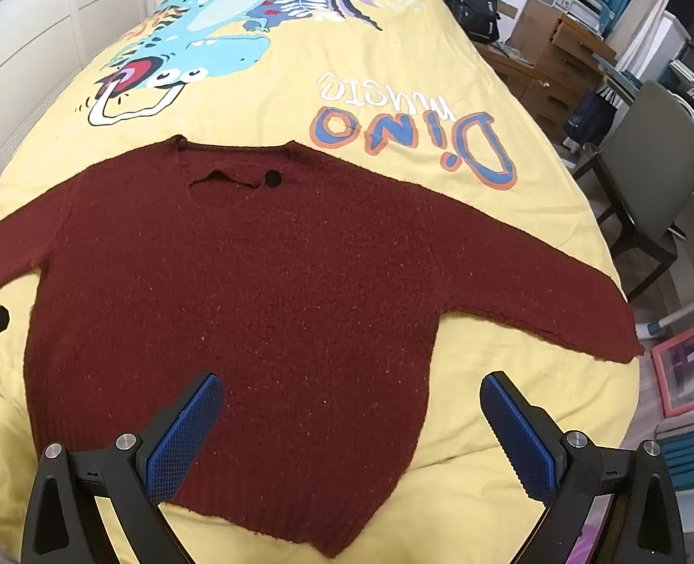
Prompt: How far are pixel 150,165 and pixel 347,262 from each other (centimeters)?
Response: 31.3 centimeters

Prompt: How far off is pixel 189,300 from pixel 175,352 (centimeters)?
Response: 5.6 centimeters

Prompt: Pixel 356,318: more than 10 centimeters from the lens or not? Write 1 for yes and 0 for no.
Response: 1

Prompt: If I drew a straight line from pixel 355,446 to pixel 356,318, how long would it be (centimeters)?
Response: 12.5 centimeters

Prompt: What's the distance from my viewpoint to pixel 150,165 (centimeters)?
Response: 34.9 centimeters

